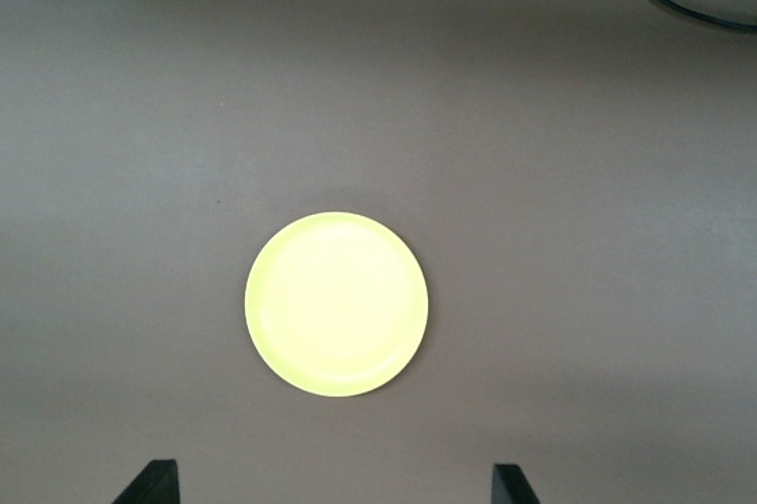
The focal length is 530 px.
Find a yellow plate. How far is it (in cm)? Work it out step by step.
Position in the image: (336, 305)
Edge pixels: (244, 304), (428, 304)
Apparent span = 428 - 244 = 184 px
True span ≈ 18.9 cm
Distance = focal length · true span / apparent span = 530 · 18.9 / 184 = 54.4 cm
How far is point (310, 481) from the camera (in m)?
0.56
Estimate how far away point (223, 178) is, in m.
0.56
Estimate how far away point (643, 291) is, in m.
0.53
